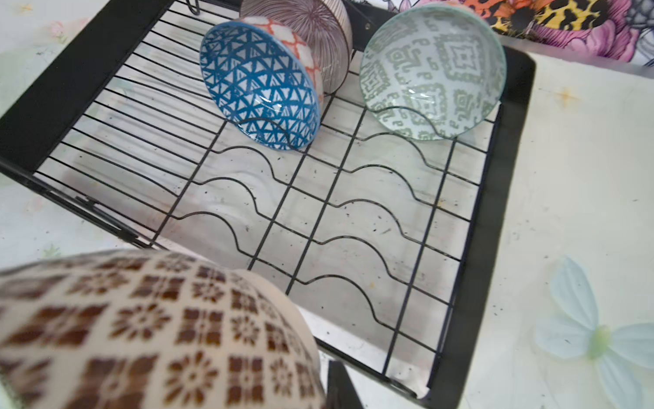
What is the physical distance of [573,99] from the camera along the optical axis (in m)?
0.35

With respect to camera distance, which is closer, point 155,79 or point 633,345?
point 633,345

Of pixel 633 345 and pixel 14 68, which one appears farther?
pixel 14 68

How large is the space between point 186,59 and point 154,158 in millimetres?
128

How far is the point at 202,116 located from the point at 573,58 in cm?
45.6

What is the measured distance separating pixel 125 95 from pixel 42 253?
0.18m

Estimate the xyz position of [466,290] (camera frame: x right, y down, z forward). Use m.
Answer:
(0.104, 0.061, 0.228)

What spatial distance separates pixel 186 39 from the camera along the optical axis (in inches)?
14.21

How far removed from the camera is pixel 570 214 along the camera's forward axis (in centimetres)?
29.8

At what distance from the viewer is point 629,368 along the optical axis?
25.2cm

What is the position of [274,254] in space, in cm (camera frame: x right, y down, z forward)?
(-4.9, 4.3, 26.6)

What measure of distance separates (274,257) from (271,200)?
0.05 meters

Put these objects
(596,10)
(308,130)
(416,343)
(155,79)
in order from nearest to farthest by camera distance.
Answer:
(416,343), (308,130), (155,79), (596,10)

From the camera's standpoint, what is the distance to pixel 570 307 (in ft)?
0.88

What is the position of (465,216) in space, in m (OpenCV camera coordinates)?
(0.129, 0.011, 0.288)

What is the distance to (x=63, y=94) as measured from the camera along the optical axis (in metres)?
0.27

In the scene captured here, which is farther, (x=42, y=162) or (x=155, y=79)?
(x=155, y=79)

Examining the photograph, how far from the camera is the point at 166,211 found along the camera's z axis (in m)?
0.28

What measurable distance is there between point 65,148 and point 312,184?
0.910ft

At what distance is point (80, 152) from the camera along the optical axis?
30.0 centimetres

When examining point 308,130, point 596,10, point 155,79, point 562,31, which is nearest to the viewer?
point 308,130

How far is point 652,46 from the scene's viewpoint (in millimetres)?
375

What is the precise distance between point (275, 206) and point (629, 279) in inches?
12.62
